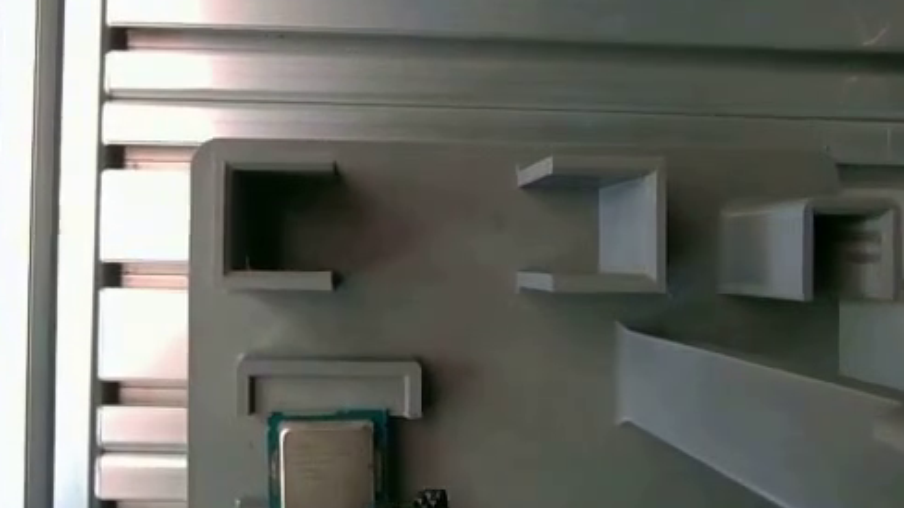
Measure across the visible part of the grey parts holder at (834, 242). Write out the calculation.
Physical span ≈ 2.9 cm
Edges: (809, 198), (809, 300)
Apparent span = 300 − 198 = 102 px
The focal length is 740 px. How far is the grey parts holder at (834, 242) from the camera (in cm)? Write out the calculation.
Distance = focal length × physical span ÷ apparent span = 740 × 2.9 ÷ 102 = 21.0 cm
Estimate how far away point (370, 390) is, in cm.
23.2
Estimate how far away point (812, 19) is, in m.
0.253
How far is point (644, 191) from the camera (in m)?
0.209
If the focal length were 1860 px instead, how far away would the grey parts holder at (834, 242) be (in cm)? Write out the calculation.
Distance = focal length × physical span ÷ apparent span = 1860 × 2.9 ÷ 102 = 52.9 cm
